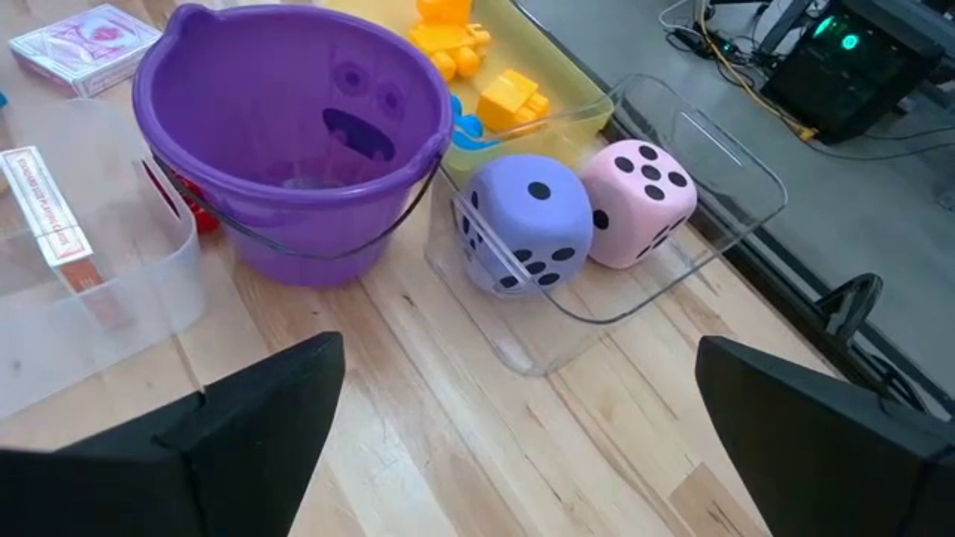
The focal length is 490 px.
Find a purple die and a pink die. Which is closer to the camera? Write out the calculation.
Purple die: pixel (520, 224), depth: about 32.2 cm
Pink die: pixel (642, 202), depth: about 36.8 cm
Comparison: 32.2 < 36.8
Answer: purple die
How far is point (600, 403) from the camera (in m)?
0.356
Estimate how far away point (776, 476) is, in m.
0.083
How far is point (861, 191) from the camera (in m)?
2.259
